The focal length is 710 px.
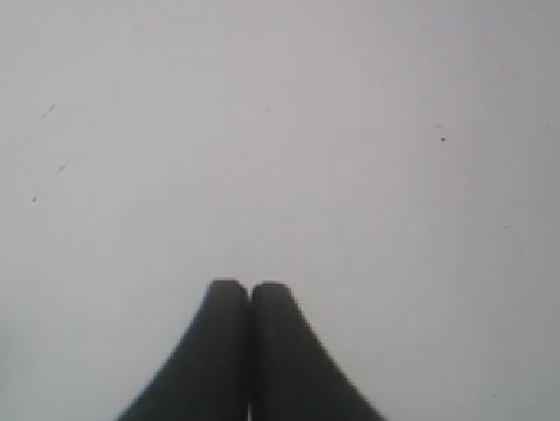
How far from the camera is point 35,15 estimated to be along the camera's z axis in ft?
1.776

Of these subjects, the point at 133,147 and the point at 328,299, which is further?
the point at 133,147

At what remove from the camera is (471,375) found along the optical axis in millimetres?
301

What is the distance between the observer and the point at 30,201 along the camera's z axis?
0.381 m

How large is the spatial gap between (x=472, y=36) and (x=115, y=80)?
25.4cm

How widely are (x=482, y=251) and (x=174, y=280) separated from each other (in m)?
0.148

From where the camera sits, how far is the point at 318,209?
37.4cm

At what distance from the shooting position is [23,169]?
401 millimetres

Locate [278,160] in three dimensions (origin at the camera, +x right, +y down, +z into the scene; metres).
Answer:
(-0.001, -0.028, 0.404)

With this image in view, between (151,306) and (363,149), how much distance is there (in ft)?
0.513

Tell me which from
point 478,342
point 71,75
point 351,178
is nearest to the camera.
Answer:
point 478,342

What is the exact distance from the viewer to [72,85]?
0.465 metres

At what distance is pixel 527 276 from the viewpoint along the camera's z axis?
1.114 ft

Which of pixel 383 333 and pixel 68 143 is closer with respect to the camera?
pixel 383 333

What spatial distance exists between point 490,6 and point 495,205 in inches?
9.07

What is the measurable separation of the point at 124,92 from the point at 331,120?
0.452 feet

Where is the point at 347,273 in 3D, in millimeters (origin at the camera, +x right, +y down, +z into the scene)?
(32, 29, 341)

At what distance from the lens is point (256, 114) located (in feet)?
1.434

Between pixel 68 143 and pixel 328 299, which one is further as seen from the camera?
pixel 68 143

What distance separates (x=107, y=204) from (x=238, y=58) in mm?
164

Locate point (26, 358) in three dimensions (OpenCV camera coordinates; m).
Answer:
(-0.108, 0.063, 0.308)

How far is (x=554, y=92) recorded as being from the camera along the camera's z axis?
451 mm

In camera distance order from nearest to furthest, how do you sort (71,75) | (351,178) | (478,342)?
(478,342) < (351,178) < (71,75)
